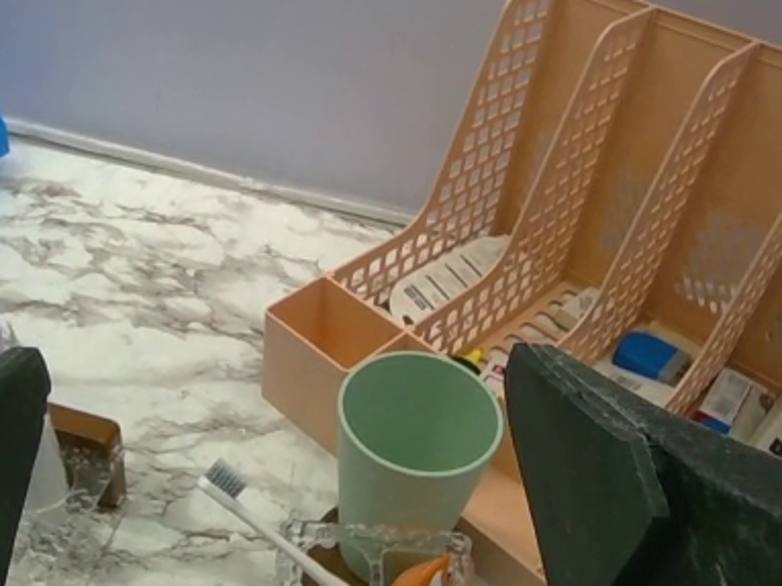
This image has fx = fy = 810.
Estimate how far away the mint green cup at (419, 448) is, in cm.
44.7
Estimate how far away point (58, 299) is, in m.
0.700
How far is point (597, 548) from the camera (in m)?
0.105
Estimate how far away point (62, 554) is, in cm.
50.4
